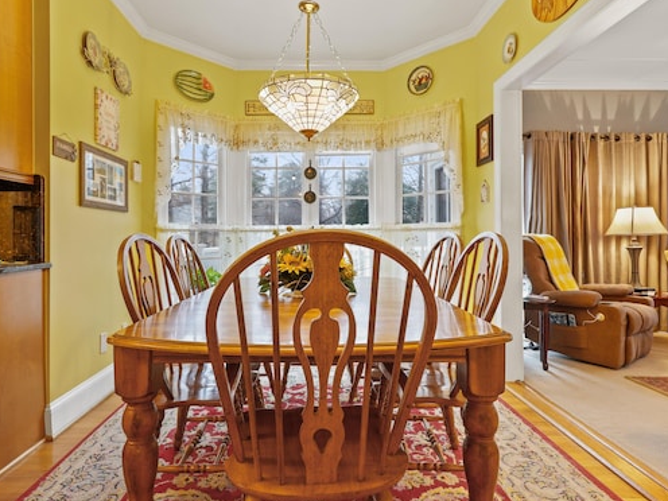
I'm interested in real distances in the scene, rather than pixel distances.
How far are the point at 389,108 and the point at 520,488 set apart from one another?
3.33m

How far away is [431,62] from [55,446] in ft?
12.7

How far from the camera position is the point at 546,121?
4.98 meters

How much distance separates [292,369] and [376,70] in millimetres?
2848

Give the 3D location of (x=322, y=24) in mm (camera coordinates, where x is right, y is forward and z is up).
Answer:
(-95, 3511, 1796)

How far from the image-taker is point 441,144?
3843mm

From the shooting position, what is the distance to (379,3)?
3201 millimetres

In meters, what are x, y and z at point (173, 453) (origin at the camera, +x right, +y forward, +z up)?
(-0.73, 2.03, -0.92)

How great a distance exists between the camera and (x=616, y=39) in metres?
3.61

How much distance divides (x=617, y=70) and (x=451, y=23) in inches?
68.1

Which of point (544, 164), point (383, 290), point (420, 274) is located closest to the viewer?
point (420, 274)

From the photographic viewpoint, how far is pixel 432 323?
1.02 metres

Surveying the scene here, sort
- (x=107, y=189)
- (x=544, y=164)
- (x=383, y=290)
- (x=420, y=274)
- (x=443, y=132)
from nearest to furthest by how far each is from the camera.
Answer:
(x=420, y=274) → (x=383, y=290) → (x=107, y=189) → (x=443, y=132) → (x=544, y=164)

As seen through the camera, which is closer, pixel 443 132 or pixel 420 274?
pixel 420 274

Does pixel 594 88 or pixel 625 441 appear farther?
pixel 594 88

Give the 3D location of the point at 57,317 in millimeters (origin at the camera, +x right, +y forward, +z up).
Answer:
(-1447, 2273, -348)

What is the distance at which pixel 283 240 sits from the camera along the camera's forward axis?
94 cm

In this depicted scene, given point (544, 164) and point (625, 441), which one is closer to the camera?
point (625, 441)

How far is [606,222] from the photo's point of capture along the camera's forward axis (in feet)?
16.5

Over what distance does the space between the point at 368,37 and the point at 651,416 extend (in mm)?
3285

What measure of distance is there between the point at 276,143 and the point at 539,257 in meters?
2.52

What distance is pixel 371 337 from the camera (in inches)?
39.9

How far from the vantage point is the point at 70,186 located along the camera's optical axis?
7.82ft
